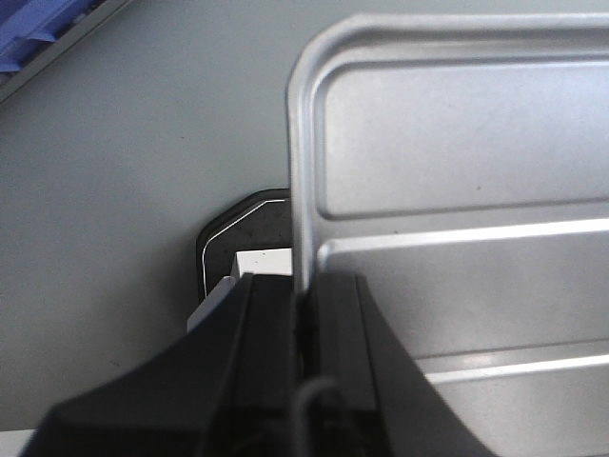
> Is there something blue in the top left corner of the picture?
Yes, there is.
> Can you tell how far the spot near x=457, y=143 is from the camera (centimetres)?
12.9 centimetres.
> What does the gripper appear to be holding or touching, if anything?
The edge of a silver-grey metallic panel
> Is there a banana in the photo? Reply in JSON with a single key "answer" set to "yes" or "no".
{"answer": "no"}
> Say the depth of point x=521, y=38. (Unit: centimetres)
11.9 centimetres.
> Guess how far point x=553, y=149 is from the lens. (Unit: centimetres)
13.3 centimetres.
